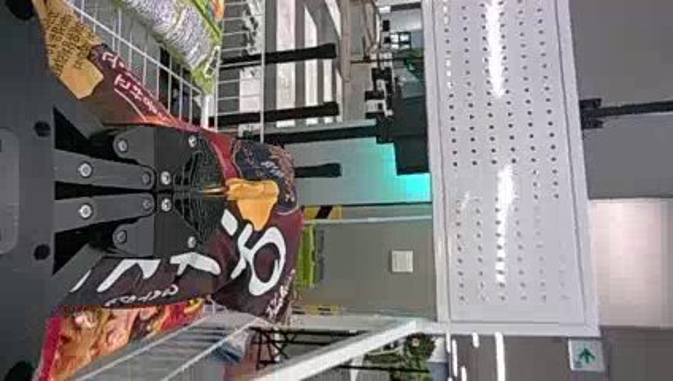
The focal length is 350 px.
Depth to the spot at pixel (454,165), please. Roughly 18.1 in from the viewpoint.
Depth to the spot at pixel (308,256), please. Roughly 74.3 in from the viewpoint.
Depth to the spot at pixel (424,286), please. Roughly 81.0 in from the viewpoint.
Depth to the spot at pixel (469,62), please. Roughly 18.7 in from the viewpoint.
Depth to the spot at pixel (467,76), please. Roughly 18.6 in from the viewpoint.
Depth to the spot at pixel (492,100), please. Roughly 18.3 in from the viewpoint.
